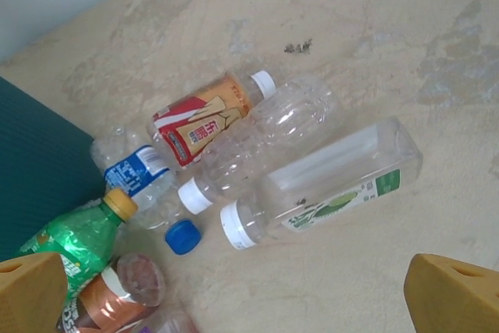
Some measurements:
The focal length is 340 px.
Question: From where this photo was taken, how far away is the blue cap at pixel (183, 236)? Measure in cm.
Answer: 31.7 cm

Question: the blue cap at pixel (183, 236), width
Measure in cm.
Answer: 3.0 cm

Question: What's the 3D distance the green bottle at pixel (81, 235) to the green label at pixel (316, 213)? Measure in cm.
Answer: 19.6 cm

